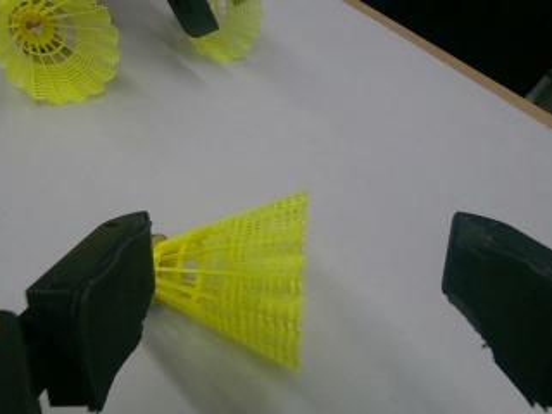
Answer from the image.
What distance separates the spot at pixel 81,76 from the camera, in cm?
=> 22.6 centimeters.
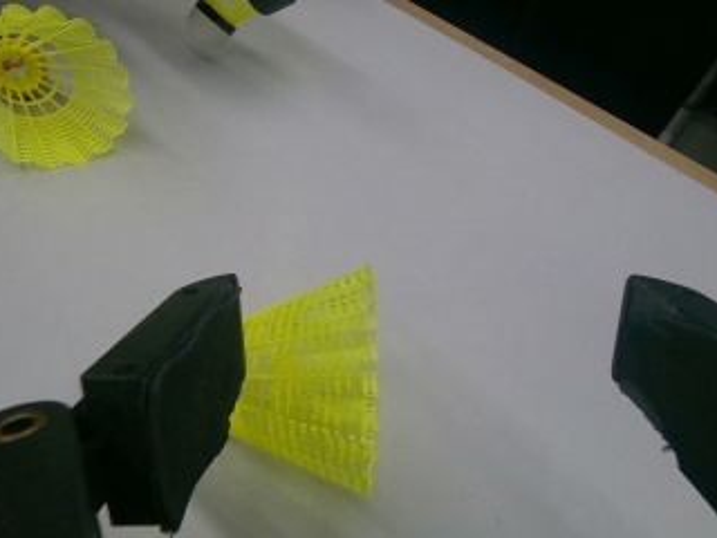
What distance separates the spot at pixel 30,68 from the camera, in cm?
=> 23.9 centimeters.
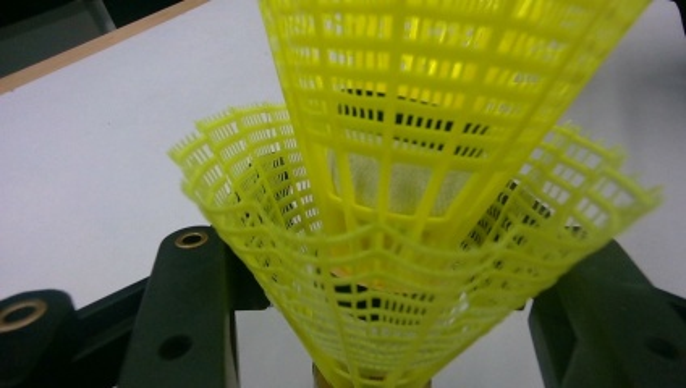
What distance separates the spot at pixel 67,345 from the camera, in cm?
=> 6.1 centimeters.
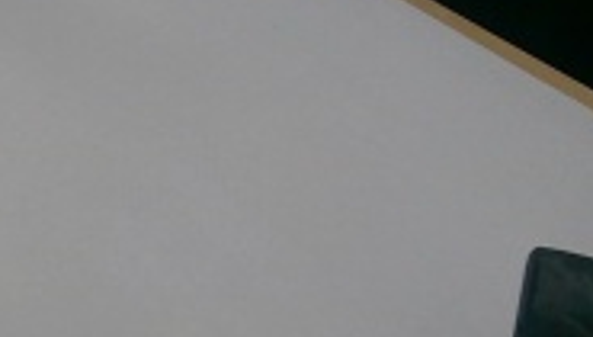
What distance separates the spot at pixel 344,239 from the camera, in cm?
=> 23.6 centimeters.
